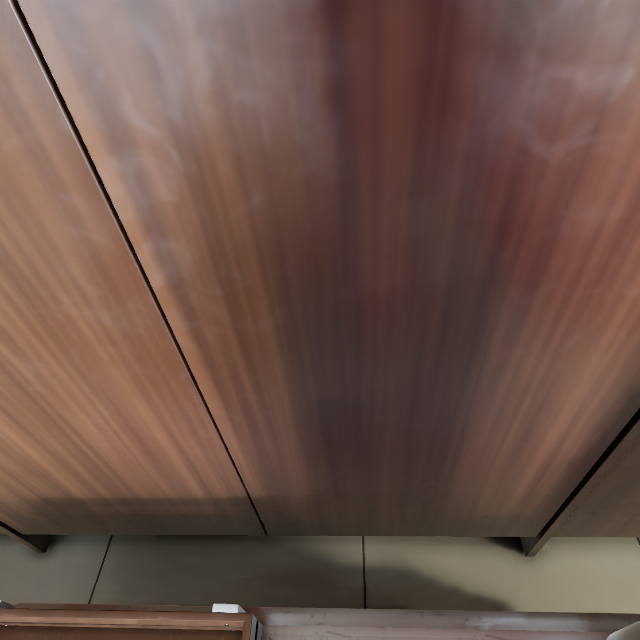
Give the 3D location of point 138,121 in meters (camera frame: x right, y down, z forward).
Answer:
(-0.099, -0.108, 0.240)

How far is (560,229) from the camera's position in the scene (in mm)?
281

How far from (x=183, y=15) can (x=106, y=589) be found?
0.872m

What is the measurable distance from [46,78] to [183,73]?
0.235ft

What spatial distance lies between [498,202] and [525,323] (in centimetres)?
11.8

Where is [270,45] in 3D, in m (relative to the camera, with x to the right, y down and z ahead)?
(-0.024, -0.132, 0.212)

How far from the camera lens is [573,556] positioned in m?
0.735

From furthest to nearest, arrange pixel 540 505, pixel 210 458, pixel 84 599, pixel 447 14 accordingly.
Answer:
pixel 84 599 > pixel 540 505 > pixel 210 458 > pixel 447 14

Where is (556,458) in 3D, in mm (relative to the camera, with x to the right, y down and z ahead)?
(269, 157, 499)

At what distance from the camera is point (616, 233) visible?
28.2 centimetres

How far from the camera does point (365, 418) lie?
17.73 inches

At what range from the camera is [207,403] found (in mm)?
439

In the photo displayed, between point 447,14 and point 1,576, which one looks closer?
point 447,14

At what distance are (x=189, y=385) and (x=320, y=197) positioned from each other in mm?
237

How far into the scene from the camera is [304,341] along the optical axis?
1.204ft

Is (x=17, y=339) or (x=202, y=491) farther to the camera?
(x=202, y=491)

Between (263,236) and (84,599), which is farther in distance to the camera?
(84,599)

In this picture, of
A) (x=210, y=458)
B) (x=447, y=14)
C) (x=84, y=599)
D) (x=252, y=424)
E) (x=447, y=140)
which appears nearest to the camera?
(x=447, y=14)

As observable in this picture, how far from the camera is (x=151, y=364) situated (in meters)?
0.396

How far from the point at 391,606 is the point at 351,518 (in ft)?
0.619

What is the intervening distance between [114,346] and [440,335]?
276 mm

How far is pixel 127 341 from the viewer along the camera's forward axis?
374mm

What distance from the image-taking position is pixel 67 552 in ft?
2.634
